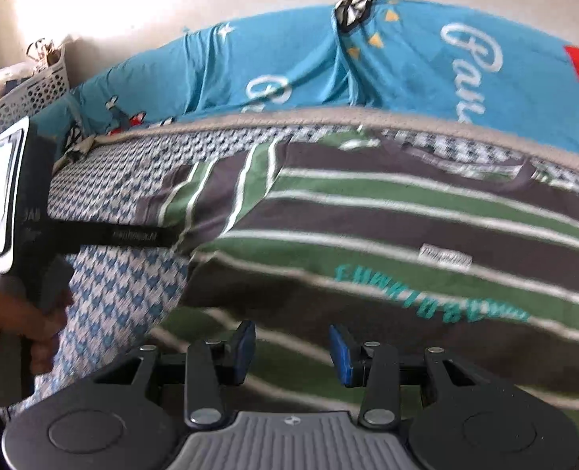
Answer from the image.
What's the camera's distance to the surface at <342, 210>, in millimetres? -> It's 235mm away.
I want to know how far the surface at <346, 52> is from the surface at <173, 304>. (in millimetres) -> Estimated: 356mm.
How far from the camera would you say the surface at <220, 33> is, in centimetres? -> Around 39.6cm.
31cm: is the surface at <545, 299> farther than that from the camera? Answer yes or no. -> no
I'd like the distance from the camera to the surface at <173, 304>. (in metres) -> It's about 0.214m away.
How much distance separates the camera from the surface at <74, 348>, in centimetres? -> Roughly 19.2cm from the viewpoint.
